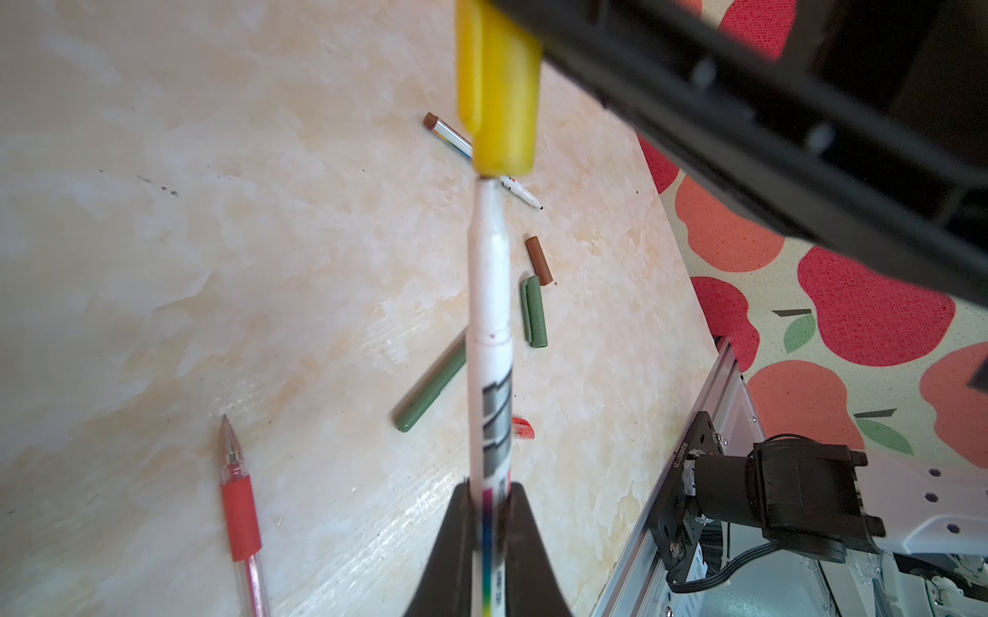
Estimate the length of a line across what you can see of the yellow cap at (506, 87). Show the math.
Actual size ~ 1.3 cm
Edges: (457, 89), (539, 87)
Size in the image = sqrt((539 - 457)**2 + (89 - 87)**2) = 82 px
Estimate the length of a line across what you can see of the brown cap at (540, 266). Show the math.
Actual size ~ 4.2 cm
Edges: (530, 237), (547, 284)
Size in the image = sqrt((547 - 530)**2 + (284 - 237)**2) = 50 px
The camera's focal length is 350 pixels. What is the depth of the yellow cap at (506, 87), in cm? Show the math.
Depth = focal length * actual size / size in the image = 350 * 1.3 / 82 = 5.5 cm
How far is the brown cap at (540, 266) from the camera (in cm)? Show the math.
Depth = focal length * actual size / size in the image = 350 * 4.2 / 50 = 29.4 cm
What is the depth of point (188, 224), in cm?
16.2
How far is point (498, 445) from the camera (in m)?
0.080
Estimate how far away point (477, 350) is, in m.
0.072
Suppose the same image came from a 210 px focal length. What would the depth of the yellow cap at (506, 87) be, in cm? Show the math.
Depth = focal length * actual size / size in the image = 210 * 1.3 / 82 = 3.3 cm
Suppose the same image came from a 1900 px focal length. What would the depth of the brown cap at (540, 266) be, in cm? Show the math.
Depth = focal length * actual size / size in the image = 1900 * 4.2 / 50 = 159.6 cm
